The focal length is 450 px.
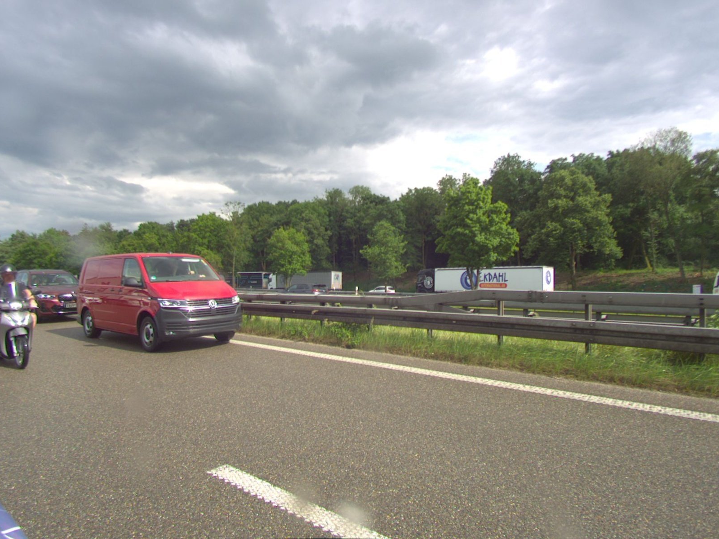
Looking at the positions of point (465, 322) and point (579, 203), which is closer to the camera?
point (465, 322)

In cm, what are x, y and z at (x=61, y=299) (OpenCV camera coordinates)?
(-921, 90, 1328)

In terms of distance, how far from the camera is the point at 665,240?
63.2m

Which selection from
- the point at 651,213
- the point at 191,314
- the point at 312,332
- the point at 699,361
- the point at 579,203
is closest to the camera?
the point at 699,361

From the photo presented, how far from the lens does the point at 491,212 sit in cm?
3808

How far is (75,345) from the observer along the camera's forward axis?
9165 mm

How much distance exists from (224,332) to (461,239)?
31712 mm

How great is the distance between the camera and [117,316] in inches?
354

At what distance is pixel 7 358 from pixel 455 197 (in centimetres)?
3552

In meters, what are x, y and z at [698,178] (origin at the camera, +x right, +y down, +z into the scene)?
(36.38, -9.50, 50.90)

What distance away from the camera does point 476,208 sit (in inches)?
1520

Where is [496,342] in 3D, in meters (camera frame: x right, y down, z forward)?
(2.24, 1.18, 7.57)

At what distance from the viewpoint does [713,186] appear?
5054 centimetres

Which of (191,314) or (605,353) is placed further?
(191,314)

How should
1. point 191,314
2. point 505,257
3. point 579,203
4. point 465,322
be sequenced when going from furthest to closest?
point 579,203 → point 505,257 → point 191,314 → point 465,322

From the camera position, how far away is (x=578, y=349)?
6.89 m

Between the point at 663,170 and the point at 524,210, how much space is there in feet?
56.4

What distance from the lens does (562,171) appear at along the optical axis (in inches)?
2158

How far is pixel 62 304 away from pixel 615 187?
216ft

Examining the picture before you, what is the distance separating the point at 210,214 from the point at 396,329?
65832 millimetres

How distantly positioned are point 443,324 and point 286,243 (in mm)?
48425

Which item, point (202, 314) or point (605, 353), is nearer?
point (605, 353)

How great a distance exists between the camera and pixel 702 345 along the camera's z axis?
5.76 metres
